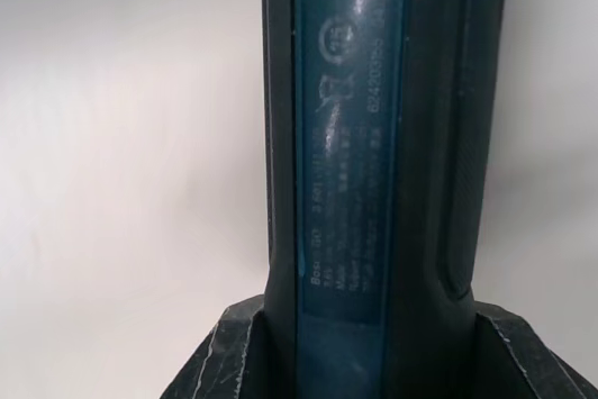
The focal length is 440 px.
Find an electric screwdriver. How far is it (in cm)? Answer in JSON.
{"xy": [381, 76], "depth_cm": 5.7}
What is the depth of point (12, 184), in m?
0.10
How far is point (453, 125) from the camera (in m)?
0.06
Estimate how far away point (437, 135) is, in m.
0.06
